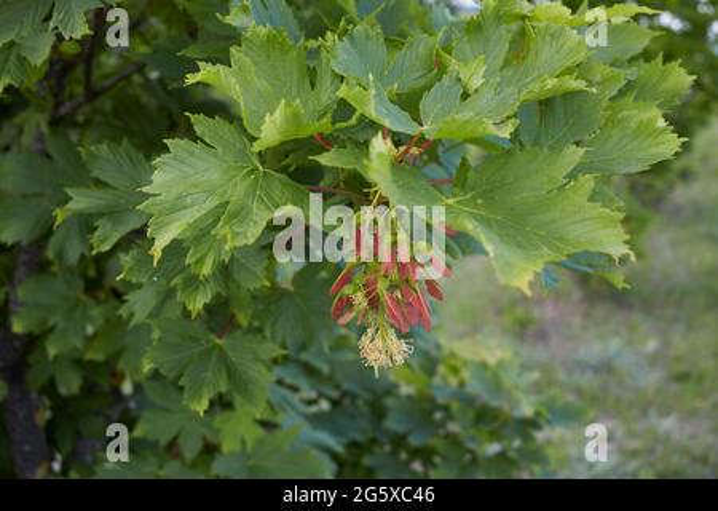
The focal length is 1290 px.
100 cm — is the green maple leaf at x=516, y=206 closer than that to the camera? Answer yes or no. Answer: yes
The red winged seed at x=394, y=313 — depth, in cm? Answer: 65.6 cm
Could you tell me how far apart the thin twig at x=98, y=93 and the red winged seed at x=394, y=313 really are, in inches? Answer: 17.4 in
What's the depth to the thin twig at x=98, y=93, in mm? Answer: 1005 mm
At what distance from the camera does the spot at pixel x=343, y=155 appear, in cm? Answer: 64.5 cm
